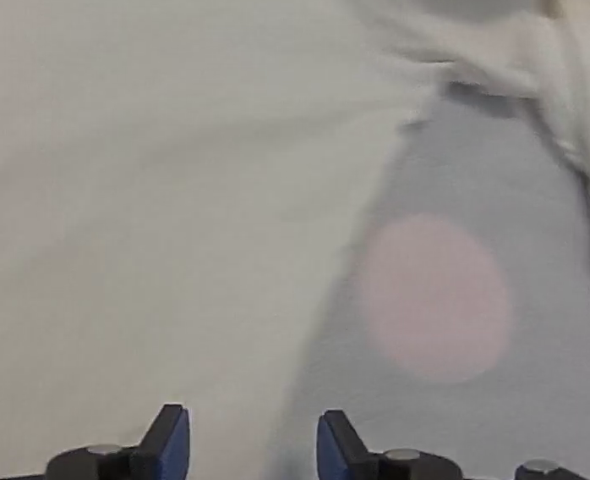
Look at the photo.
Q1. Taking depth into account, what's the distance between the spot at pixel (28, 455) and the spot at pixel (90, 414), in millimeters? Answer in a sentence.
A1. The straight-line distance between the spot at pixel (28, 455) and the spot at pixel (90, 414) is 27 mm.

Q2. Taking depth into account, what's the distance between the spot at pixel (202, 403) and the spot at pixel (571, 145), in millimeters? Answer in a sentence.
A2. The straight-line distance between the spot at pixel (202, 403) and the spot at pixel (571, 145) is 216 mm.

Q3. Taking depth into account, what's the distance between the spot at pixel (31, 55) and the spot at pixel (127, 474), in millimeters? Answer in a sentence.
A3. The straight-line distance between the spot at pixel (31, 55) and the spot at pixel (127, 474) is 205 mm.

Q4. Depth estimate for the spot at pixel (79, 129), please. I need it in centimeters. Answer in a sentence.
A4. The camera sees the spot at pixel (79, 129) at a depth of 24.0 cm.

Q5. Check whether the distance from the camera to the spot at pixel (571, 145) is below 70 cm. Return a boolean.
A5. True

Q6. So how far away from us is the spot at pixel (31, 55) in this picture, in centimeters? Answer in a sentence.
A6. The distance between the lens and the spot at pixel (31, 55) is 24.5 cm.

